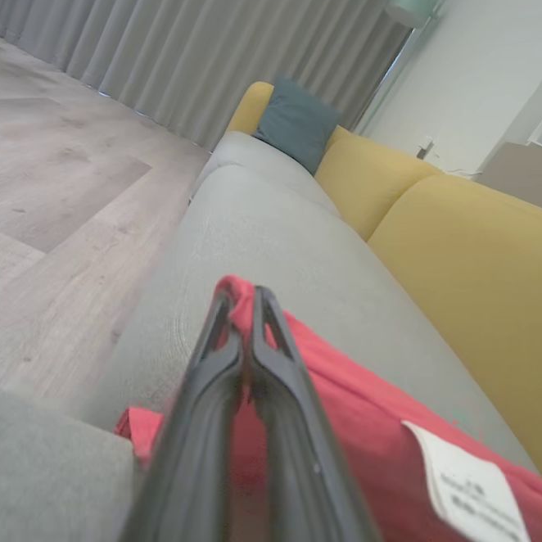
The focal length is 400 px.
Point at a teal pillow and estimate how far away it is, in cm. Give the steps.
Position in the image: (299, 119)
Edge pixels: (268, 105), (325, 143)
Apparent size = sqrt((325 - 268)^2 + (143 - 105)^2) = 69 px
Physical size: about 42.4 cm
Distance from the camera = focal length * physical size / apparent size = 400 * 42.4 / 69 = 245.8 cm
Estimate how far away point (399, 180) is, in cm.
145.7
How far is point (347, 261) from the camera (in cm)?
81.7
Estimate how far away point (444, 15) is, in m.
2.661
